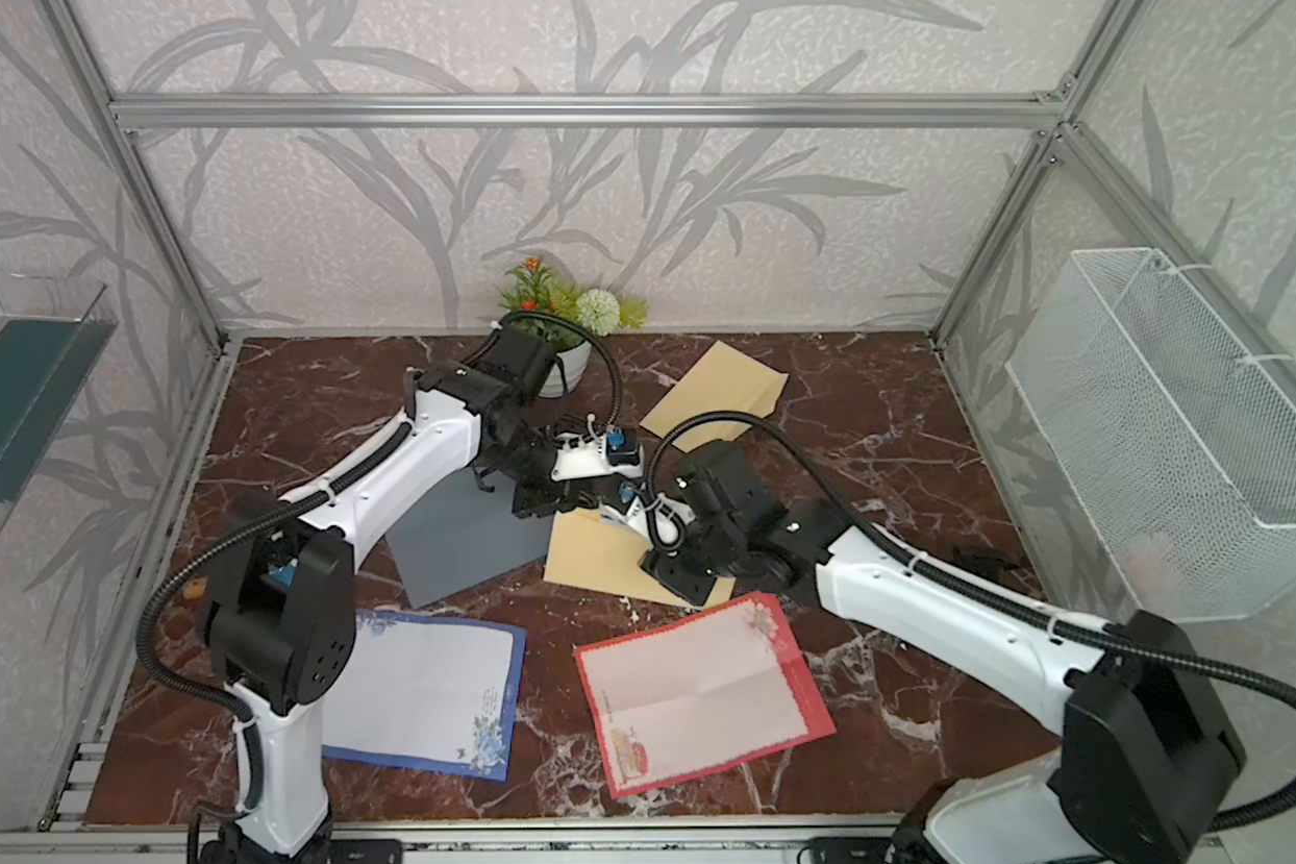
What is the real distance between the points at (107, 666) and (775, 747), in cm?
78.8
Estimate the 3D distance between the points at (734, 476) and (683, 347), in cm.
58.4
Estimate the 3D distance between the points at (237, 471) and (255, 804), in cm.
55.8
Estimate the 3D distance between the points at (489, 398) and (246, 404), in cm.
63.5
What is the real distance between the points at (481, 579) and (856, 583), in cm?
51.3
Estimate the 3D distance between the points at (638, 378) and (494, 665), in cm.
49.2
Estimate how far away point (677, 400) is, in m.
1.13
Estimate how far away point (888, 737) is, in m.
0.84
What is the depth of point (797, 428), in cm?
111.6
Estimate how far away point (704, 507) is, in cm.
67.7
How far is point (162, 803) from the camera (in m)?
0.80
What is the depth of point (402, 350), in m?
1.21
